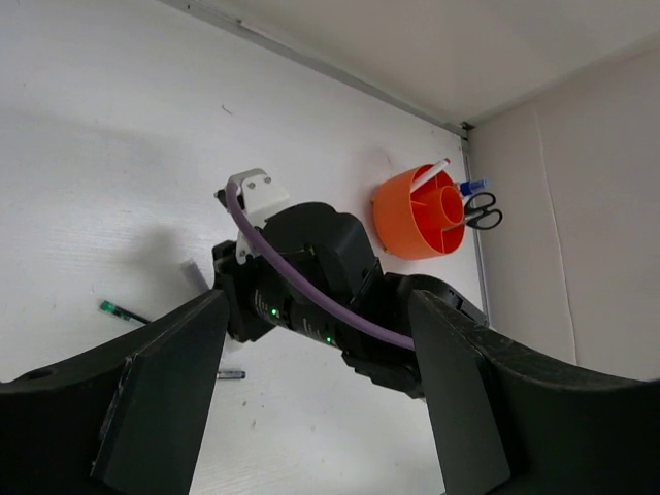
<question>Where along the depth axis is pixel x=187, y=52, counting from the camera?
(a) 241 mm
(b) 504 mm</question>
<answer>b</answer>
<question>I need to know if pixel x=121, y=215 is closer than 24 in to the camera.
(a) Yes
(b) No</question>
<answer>a</answer>
